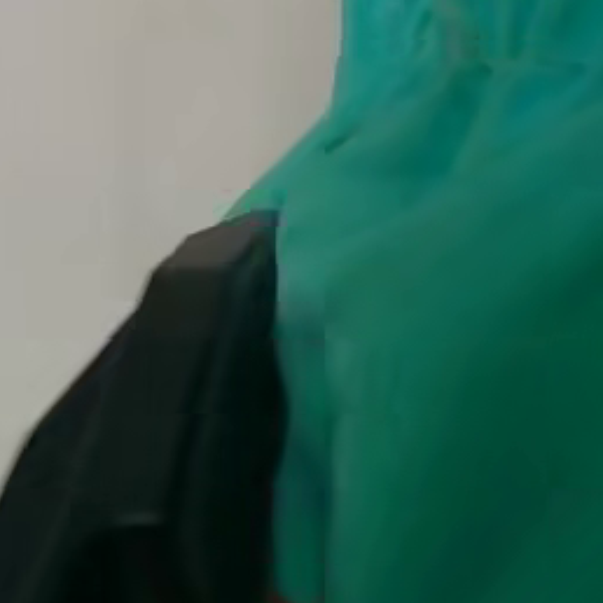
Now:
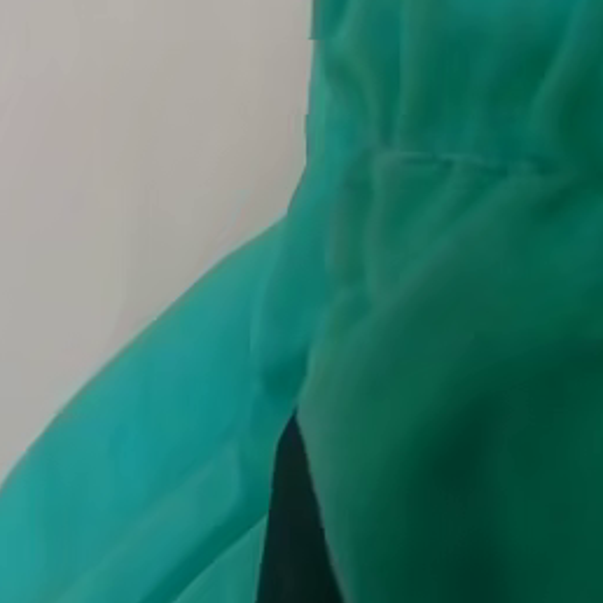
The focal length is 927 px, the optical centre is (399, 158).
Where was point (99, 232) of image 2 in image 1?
[88, 201]
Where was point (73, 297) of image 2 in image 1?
[69, 262]
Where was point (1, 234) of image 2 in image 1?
out of view
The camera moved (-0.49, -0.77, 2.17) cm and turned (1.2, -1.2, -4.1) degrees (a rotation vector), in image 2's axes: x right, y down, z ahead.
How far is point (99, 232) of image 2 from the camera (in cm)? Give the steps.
In image 1: (88, 201)
Lens distortion: small
With the camera's turn undone = (88, 201) rotated by (-1.2, 1.2, 4.1) degrees = (106, 199)
Shift in y = 199 − 232 = -33 px
Pixels from centre = 199 − 158 = 41 px
Depth = (focal length × move down − pixels from centre × move ahead) ÷ shift = (927 × (-0.77) − 41 × 2.17) ÷ (-33) = (-713.79 − 88.97) ÷ (-33) = -802.76 ÷ (-33) = 24.3 cm
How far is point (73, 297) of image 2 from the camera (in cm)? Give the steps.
In image 1: (69, 262)
Lens distortion: small
With the camera's turn undone = (69, 262) rotated by (-1.2, 1.2, 4.1) degrees = (83, 258)
Shift in y = 258 − 297 = -39 px
Pixels from centre = 258 − 158 = 100 px
Depth = (focal length × move down − pixels from centre × move ahead) ÷ shift = (927 × (-0.77) − 100 × 2.17) ÷ (-39) = (-713.79 − 217) ÷ (-39) = -930.79 ÷ (-39) = 23.9 cm
